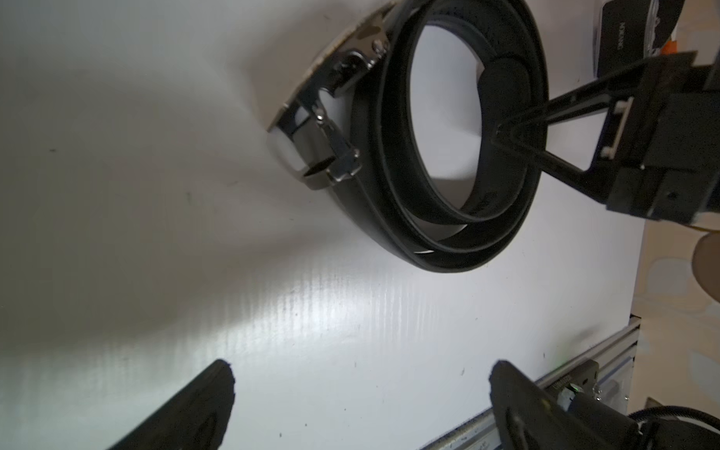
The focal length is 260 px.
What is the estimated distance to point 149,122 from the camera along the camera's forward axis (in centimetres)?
10.2

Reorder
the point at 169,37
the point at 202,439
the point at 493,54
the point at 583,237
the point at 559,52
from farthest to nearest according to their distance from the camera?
the point at 583,237 > the point at 559,52 > the point at 493,54 > the point at 169,37 > the point at 202,439

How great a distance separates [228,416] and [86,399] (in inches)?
2.46

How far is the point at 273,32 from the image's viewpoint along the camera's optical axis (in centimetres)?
11.9

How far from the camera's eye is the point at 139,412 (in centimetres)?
11.2

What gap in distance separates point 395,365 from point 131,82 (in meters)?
0.20

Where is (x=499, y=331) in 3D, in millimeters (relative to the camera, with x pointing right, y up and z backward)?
(129, -93, -239)

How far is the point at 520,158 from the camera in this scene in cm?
16.9

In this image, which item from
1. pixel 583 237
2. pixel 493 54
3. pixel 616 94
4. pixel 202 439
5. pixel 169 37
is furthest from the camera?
pixel 583 237

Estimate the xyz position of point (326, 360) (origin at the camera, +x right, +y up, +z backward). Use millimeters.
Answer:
(-20, -75, -154)

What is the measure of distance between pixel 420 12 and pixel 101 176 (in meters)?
0.15

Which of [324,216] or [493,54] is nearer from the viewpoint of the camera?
[324,216]

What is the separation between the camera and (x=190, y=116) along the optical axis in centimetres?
10.8

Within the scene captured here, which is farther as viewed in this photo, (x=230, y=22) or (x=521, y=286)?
(x=521, y=286)

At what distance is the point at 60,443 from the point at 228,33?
0.17 meters

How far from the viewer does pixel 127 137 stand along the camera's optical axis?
100mm

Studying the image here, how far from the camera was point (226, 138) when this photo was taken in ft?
0.38

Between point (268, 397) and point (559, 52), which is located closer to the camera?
point (268, 397)

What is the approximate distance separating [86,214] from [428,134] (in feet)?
0.56

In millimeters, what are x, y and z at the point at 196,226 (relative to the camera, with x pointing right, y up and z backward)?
(-71, -1, -114)

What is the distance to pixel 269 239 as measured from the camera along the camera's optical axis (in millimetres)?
130

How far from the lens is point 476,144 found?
0.635ft

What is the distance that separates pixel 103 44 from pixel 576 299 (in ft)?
1.45
